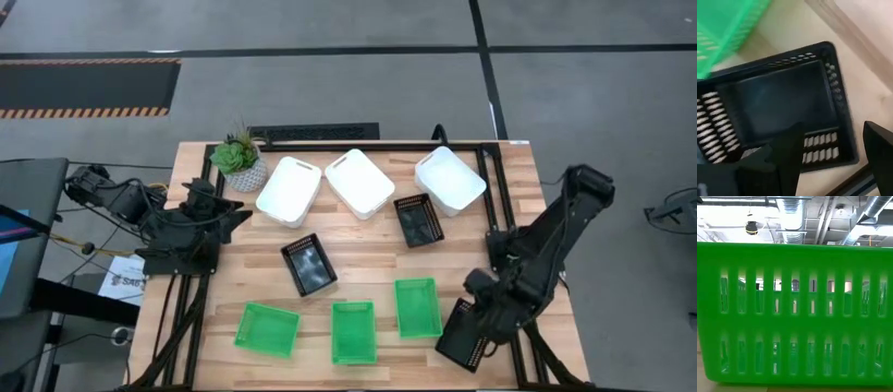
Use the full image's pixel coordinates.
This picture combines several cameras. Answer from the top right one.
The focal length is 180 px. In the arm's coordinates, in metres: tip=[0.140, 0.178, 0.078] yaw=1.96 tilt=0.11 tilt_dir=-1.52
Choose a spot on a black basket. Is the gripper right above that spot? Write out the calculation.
Black basket: at (764, 109)
Going straight down, the gripper lands at: (835, 82)
Offset right in the image ~ -0.093 m
Offset up in the image ~ -0.037 m
Image right, in the arm's axes = (cos(yaw), sin(yaw)) = (cos(1.96), sin(1.96)) = (-0.379, 0.925)
Image up, in the arm's axes = (-sin(yaw), cos(yaw)) = (-0.925, -0.379)
Move = offset right * image right + offset up * image up = -0.093 * (-0.379, 0.925) + (-0.037) * (-0.925, -0.379) = (0.069, -0.072) m
New position = tip + move = (0.140, 0.178) + (0.069, -0.072) = (0.209, 0.106) m
Length of the move = sqrt(0.069**2 + (-0.072)**2) = 0.100 m
Lined up (within 0.02 m)? 0.100 >= 0.02, so no
